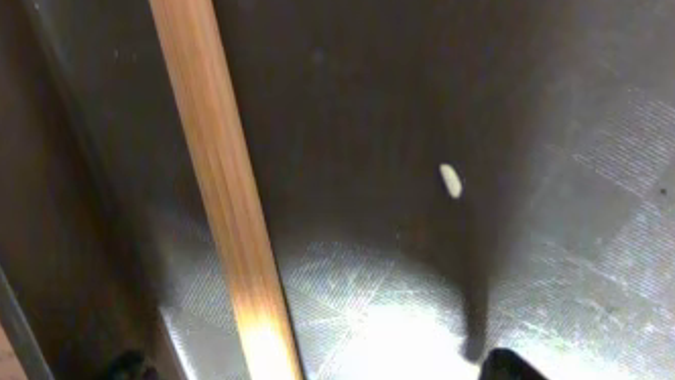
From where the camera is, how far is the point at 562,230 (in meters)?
0.097

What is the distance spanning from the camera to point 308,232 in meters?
0.098

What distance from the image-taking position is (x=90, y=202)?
0.097m

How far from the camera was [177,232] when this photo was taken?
98 mm

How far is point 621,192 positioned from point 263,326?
0.183ft

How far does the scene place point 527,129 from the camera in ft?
0.300

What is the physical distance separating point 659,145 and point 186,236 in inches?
2.69

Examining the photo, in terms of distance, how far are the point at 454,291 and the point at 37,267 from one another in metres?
0.064

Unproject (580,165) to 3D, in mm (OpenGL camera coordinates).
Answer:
(34, 4, -93)

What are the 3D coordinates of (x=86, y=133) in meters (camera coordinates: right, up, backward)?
(-0.036, 0.008, -0.093)

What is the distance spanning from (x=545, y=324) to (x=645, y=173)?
0.088ft

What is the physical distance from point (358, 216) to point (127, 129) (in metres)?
0.036

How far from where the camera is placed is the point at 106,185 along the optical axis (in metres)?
0.096

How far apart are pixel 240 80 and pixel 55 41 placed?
2.6cm

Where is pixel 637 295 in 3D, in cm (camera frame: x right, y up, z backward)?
(4.4, -1.6, -10.0)

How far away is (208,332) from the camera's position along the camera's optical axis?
10.5 cm

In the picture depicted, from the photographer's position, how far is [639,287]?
3.94 inches

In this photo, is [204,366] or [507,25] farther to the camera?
[204,366]

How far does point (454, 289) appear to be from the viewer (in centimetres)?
10.1
